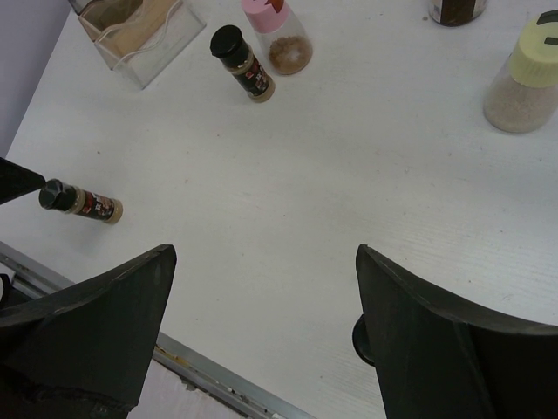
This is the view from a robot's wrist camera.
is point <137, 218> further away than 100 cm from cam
No.
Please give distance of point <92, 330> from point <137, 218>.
Approx. 45.8 cm.
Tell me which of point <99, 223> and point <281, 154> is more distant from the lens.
Point <99, 223>.
